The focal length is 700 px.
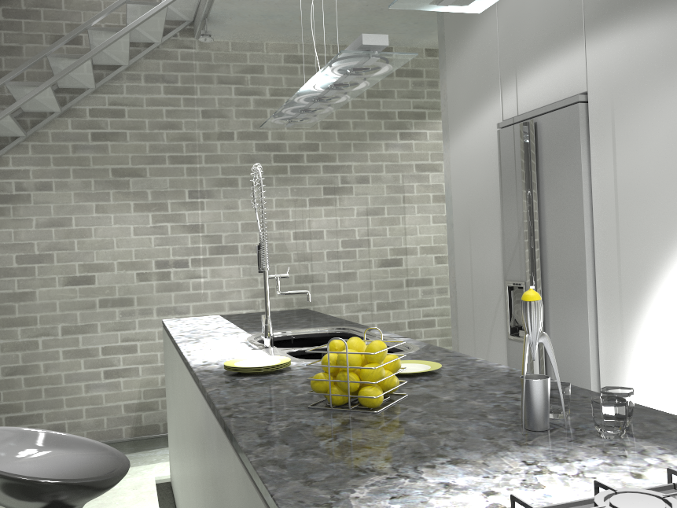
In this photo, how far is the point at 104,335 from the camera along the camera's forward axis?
5.11 metres

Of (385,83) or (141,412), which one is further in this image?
(385,83)

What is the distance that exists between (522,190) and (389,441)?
2.57 m

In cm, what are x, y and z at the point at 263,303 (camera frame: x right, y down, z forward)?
(-59, 39, 546)

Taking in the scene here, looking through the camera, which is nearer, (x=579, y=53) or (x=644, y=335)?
(x=644, y=335)

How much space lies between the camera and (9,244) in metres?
4.92

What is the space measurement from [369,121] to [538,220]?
246 centimetres

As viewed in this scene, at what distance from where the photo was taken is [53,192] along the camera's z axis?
16.4 ft

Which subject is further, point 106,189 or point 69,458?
point 106,189

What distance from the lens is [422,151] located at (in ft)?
19.3

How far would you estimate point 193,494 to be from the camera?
2563 mm

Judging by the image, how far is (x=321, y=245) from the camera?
561 cm

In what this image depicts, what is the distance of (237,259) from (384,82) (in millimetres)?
1902

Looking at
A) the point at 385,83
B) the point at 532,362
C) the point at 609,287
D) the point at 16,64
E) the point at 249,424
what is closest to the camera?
the point at 249,424

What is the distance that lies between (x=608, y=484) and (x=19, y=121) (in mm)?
4876

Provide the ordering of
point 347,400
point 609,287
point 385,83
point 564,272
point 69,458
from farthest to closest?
1. point 385,83
2. point 564,272
3. point 609,287
4. point 69,458
5. point 347,400

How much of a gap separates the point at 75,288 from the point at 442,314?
9.65 feet

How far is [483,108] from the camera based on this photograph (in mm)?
4179

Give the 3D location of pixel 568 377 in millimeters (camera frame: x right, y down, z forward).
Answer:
(1131, 604, 3437)

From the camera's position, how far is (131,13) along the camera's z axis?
14.8ft

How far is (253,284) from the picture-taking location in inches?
214

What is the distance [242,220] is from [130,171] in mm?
911

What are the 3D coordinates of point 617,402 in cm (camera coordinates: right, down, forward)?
(55, 29, 138)
